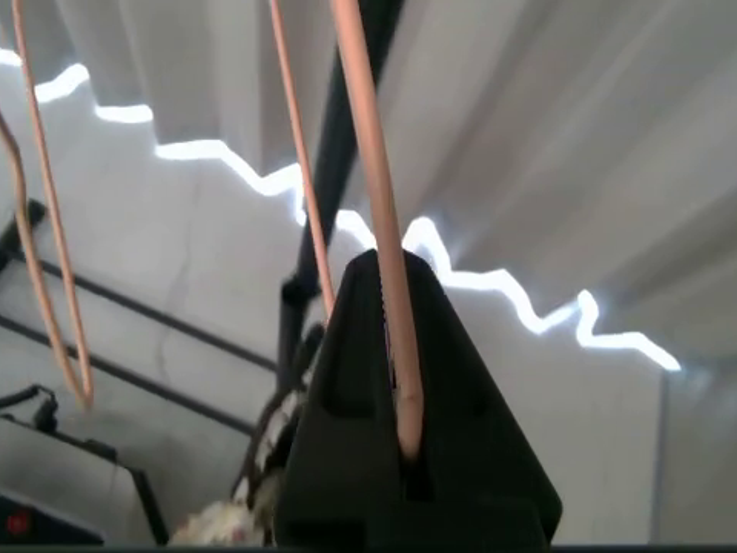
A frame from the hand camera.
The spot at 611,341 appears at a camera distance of 131.6 cm.
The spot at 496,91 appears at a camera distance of 81.4 cm.
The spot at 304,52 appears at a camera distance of 90.8 cm.
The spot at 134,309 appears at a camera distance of 111.2 cm.
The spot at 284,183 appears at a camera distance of 126.5 cm.
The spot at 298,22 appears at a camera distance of 85.7 cm.
